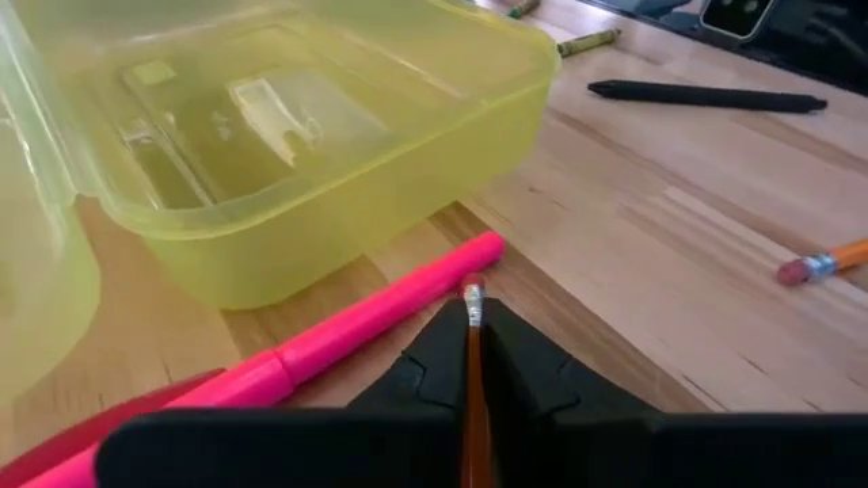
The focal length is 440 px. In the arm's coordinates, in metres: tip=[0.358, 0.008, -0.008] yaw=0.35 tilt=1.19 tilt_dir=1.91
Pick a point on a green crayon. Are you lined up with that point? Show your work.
Green crayon: pixel (579, 45)
Going straight down, the gripper lands at: (477, 324)
Error right in the image ≈ 0.075 m
Error up in the image ≈ 0.205 m
Image right, in the arm's axes = (cos(yaw), sin(yaw)) = (cos(0.35), sin(0.35)) = (0.939, 0.343)
Image up, in the arm's axes = (-sin(yaw), cos(yaw)) = (-0.343, 0.939)
Move = error right × image right + error up × image up = 0.075 × (0.939, 0.343) + 0.205 × (-0.343, 0.939) = (0.000, 0.218) m
Target = tip + move = (0.358, 0.008) + (0.000, 0.218) = (0.358, 0.226) m
Length of the move = √(0.000² + 0.218²) = 0.218 m
Lined up (within 0.02 m)? 0.218 ≥ 0.02, so no
